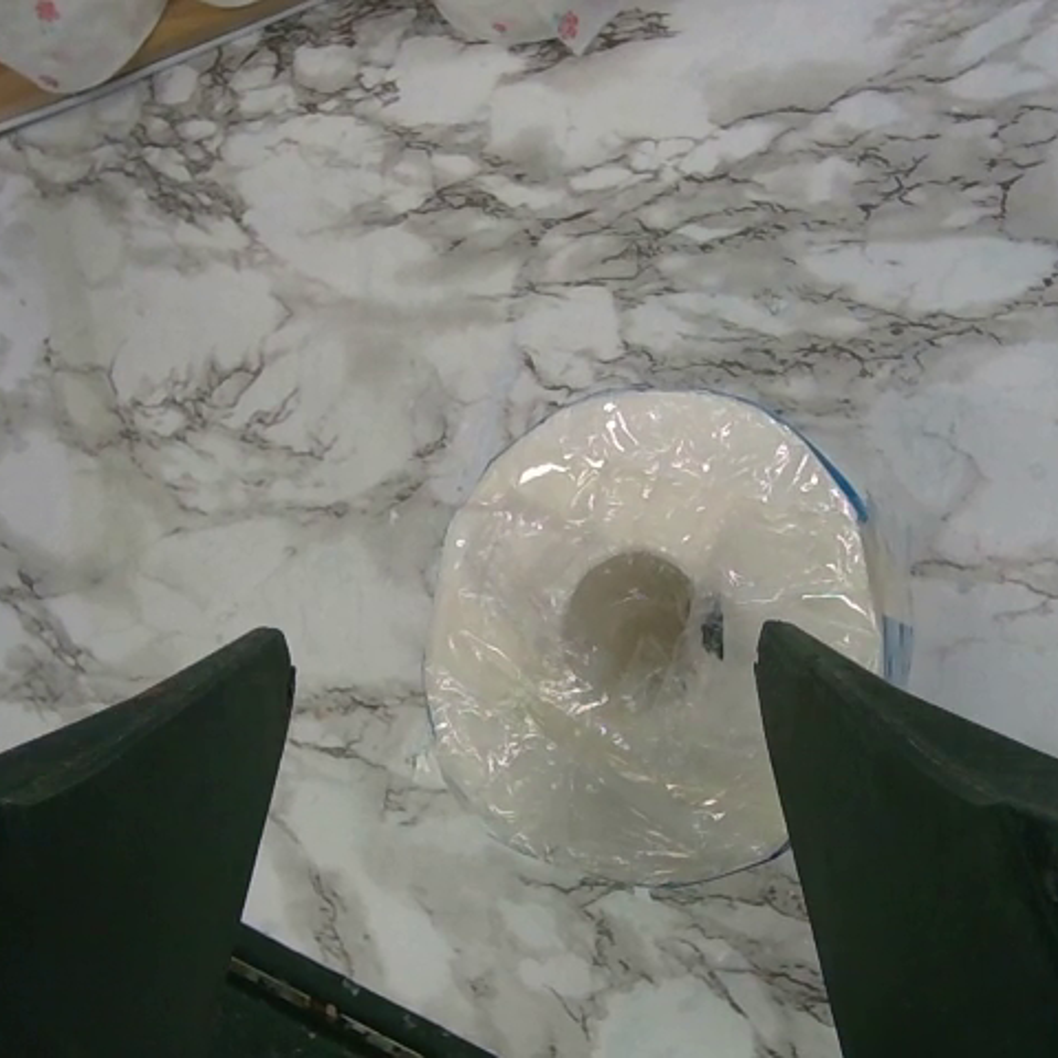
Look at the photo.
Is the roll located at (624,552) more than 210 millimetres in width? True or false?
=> false
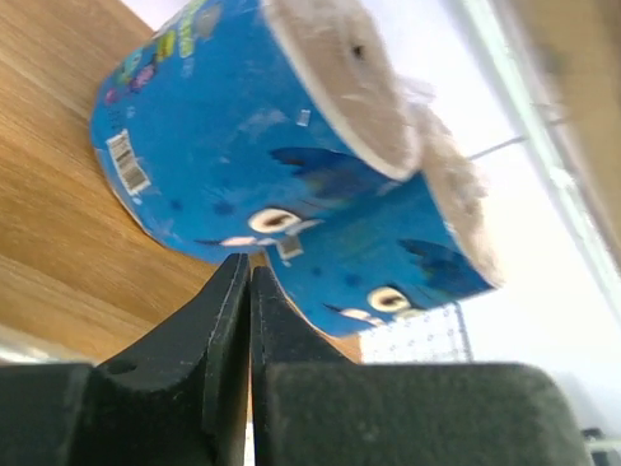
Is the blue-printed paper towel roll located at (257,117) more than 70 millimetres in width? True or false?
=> true
